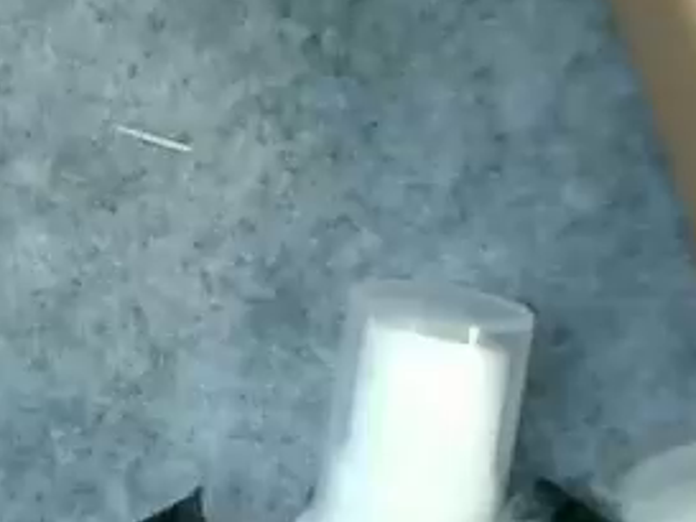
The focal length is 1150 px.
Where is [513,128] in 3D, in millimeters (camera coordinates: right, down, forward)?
(16, -12, 112)

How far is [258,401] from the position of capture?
11.9 cm

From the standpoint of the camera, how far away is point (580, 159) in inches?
4.43

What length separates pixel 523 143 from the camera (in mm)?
113

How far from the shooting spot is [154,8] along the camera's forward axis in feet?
0.36

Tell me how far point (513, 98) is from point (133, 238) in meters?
0.04

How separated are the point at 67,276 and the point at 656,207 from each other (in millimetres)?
59

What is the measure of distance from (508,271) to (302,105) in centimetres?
2.6

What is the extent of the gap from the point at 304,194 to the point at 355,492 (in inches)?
1.19

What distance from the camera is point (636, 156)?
112 millimetres

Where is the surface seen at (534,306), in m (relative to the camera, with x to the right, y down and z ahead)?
(0.018, 0.005, 0.116)

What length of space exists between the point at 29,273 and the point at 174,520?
3.1cm

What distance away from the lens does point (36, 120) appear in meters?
0.11

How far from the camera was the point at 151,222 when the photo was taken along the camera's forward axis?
0.380ft

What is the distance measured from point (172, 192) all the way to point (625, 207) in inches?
1.74

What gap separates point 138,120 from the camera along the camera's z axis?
11.4 cm

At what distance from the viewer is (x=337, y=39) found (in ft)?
0.36

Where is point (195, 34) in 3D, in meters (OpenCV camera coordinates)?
(-0.015, -0.022, 0.112)
